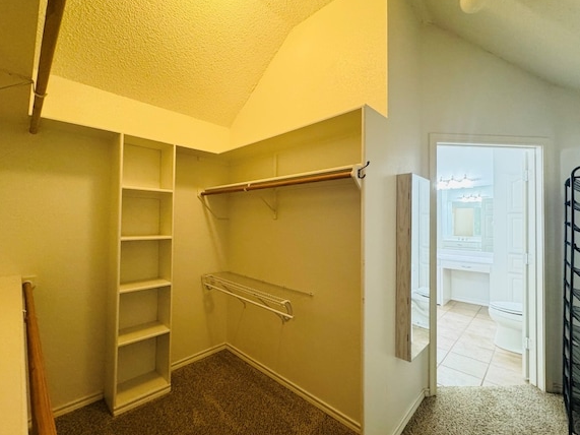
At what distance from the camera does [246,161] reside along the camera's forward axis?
8.62ft

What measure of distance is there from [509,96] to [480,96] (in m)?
0.22

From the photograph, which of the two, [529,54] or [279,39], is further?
[279,39]

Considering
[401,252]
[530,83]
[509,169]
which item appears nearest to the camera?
[401,252]

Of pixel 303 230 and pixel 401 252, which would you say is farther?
pixel 303 230

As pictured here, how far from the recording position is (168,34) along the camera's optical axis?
6.38 feet

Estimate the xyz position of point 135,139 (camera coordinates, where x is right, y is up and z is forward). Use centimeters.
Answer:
(-118, 60, 207)

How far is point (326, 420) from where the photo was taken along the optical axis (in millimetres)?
1836

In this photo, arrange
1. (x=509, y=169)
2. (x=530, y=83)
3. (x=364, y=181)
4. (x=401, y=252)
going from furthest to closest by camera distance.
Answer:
1. (x=509, y=169)
2. (x=530, y=83)
3. (x=401, y=252)
4. (x=364, y=181)

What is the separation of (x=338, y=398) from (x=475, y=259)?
3383 mm

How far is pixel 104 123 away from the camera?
2121 mm

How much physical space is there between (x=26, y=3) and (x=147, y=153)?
1.58 metres

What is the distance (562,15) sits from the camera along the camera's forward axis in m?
1.40

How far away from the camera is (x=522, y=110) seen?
2012 millimetres

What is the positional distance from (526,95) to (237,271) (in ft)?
9.78

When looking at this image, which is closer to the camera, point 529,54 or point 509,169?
point 529,54

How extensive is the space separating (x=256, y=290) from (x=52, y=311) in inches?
56.8

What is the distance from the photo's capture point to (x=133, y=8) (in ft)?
5.75

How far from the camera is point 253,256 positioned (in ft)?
8.27

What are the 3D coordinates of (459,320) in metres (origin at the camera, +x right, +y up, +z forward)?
(2.49, -1.50, 3.71)

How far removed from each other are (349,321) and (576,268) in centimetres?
175

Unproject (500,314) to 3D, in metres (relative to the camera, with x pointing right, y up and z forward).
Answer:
(2.34, -1.08, 2.80)

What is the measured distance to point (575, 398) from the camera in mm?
1810
